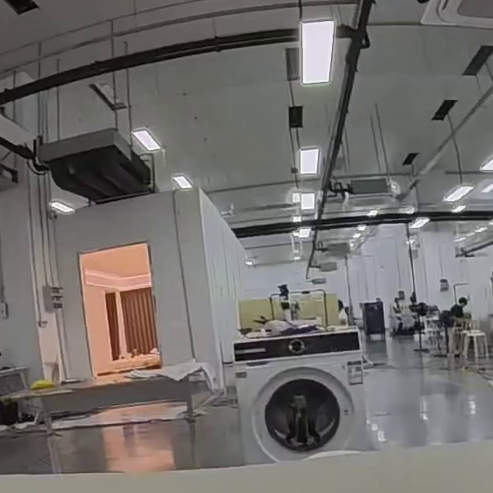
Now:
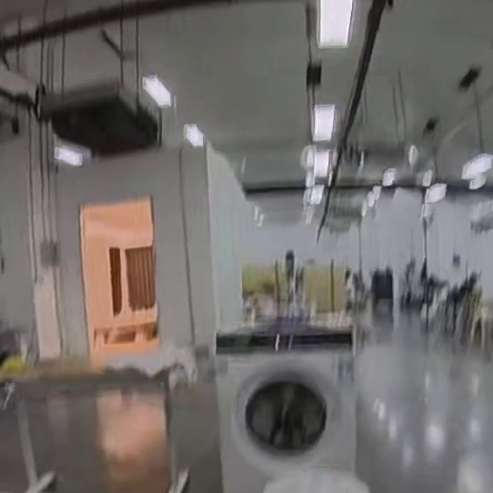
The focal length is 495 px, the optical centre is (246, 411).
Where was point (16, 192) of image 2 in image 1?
[17, 239]
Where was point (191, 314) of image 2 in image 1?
[192, 350]
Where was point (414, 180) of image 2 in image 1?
[398, 211]
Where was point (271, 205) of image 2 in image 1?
[261, 246]
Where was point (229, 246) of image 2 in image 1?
[224, 284]
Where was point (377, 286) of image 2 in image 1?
[368, 316]
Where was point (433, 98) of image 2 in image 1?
[411, 132]
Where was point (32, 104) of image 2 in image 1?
[31, 153]
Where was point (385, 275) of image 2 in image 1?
[375, 306]
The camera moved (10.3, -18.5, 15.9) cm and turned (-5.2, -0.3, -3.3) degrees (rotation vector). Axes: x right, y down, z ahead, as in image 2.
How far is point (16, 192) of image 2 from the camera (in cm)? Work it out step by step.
In image 1: (17, 239)
Lens distortion: too large to triangulate
Depth ~ 603.0 cm
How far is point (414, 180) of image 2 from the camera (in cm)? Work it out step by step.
In image 1: (398, 211)
Lens distortion: too large to triangulate
Depth ~ 785.6 cm
